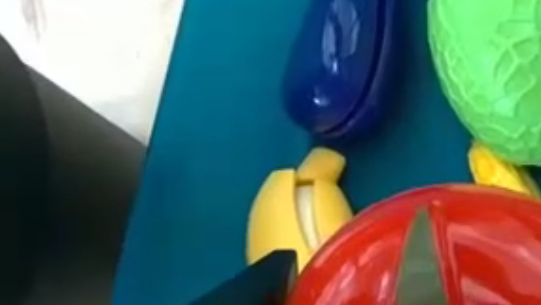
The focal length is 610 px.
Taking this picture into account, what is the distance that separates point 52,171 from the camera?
165 millimetres

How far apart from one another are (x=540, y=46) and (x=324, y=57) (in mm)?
70

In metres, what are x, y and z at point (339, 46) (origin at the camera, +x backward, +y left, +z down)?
(-0.194, -0.022, -0.033)

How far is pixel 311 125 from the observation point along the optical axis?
19.8 centimetres

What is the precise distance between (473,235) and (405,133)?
0.450ft

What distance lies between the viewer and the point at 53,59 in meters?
0.29

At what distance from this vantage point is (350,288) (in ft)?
0.24

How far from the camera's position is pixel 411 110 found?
20.6 centimetres

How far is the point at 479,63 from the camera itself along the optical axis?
15.5 cm

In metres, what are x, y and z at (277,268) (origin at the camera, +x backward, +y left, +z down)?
(-0.098, -0.001, 0.018)

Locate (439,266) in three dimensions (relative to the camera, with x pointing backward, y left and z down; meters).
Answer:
(-0.070, -0.020, 0.013)

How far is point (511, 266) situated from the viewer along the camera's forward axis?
2.68 inches

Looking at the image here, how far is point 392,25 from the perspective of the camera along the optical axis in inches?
7.68

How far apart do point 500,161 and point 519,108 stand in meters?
0.02

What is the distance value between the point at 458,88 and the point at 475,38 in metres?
0.01

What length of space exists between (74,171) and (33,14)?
5.97 inches

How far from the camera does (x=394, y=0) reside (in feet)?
0.65

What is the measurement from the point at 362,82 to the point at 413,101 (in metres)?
0.03
